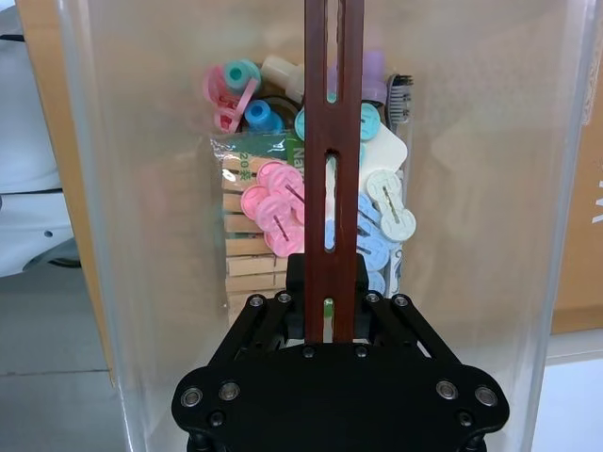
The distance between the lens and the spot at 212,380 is 11.3 centimetres.
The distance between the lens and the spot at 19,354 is 86.5 centimetres.
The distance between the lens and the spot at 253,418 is 10.2 centimetres.
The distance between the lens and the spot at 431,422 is 9.9 centimetres.
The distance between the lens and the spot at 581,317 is 39.1 centimetres.
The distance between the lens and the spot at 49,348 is 87.0 centimetres.
